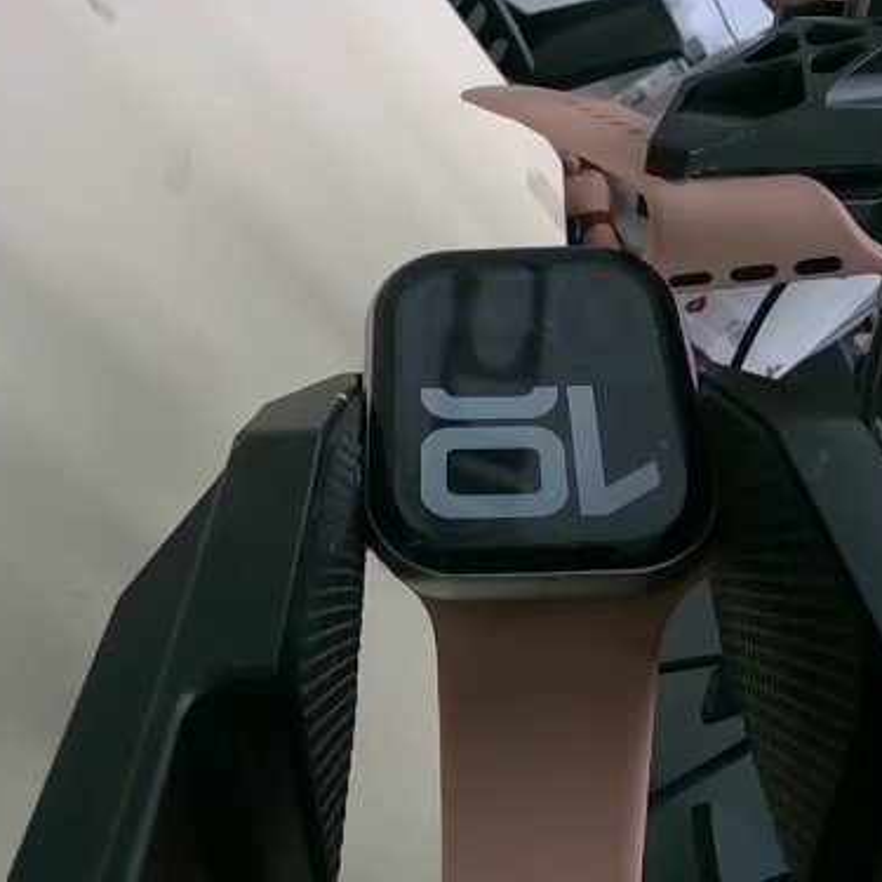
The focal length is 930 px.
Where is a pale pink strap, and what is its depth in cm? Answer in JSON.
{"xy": [544, 683], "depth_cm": 9.2}
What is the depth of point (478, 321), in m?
0.099
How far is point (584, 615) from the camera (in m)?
0.088
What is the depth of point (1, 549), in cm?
14.2
